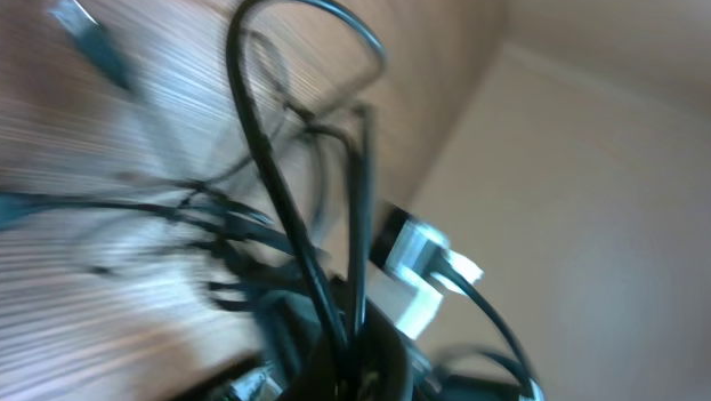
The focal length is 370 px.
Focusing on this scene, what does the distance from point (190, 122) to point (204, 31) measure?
0.060 meters

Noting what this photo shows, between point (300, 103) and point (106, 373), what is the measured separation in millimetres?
283

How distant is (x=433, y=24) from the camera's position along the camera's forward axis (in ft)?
1.560

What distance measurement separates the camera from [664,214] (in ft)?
2.349

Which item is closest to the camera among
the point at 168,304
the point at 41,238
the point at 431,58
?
the point at 41,238

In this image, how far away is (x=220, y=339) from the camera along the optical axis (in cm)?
44.6

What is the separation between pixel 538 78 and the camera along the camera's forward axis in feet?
2.711

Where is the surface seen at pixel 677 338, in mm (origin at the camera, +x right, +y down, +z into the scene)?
(623, 267, 705)

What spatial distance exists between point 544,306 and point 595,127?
0.396m

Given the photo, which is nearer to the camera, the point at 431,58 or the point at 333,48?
the point at 333,48

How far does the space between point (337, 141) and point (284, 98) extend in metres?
0.121

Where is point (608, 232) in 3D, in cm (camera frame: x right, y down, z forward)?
(52.1, 6.6, 75.1)

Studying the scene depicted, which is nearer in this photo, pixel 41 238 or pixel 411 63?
pixel 41 238

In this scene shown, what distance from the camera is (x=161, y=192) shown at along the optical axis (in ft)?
0.849

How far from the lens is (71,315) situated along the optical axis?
25.0 cm

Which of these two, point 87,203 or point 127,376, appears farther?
point 127,376

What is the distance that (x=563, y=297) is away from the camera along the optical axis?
779 millimetres

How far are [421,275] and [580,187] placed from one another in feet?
2.277

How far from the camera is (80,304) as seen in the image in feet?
0.822

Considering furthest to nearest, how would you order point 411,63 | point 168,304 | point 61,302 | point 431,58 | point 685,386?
point 685,386 → point 431,58 → point 411,63 → point 168,304 → point 61,302

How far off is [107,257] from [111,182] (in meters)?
0.060

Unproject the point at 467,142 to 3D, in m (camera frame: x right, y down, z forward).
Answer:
(0.265, -0.138, 0.874)

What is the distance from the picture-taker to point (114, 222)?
24.0 cm
